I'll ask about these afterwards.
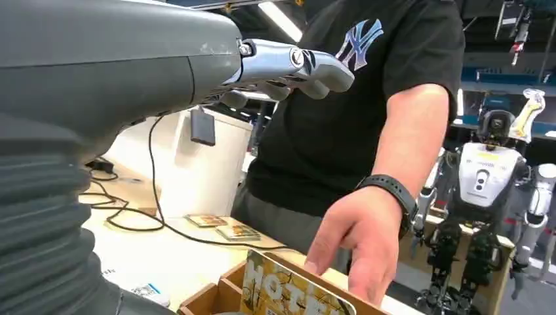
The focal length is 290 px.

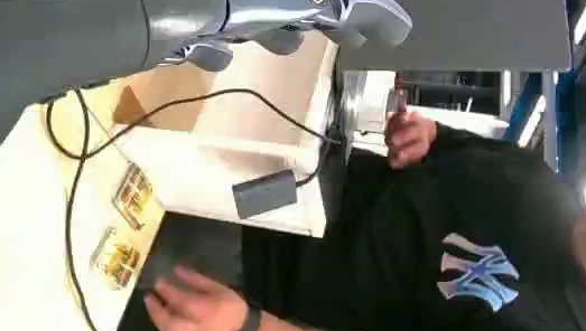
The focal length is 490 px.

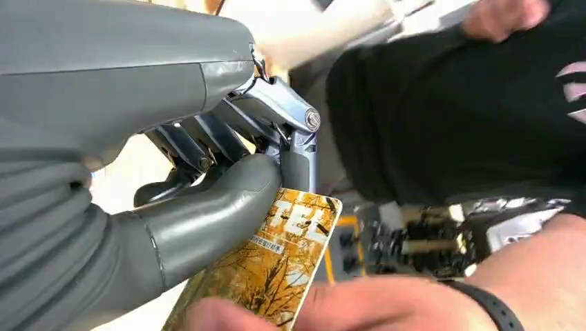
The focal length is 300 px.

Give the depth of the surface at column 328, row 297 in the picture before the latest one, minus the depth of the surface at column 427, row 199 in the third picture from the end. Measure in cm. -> -114.3cm
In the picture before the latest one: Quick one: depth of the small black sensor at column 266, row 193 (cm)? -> ~51.0cm
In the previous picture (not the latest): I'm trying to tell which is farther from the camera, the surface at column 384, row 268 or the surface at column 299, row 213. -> The surface at column 384, row 268
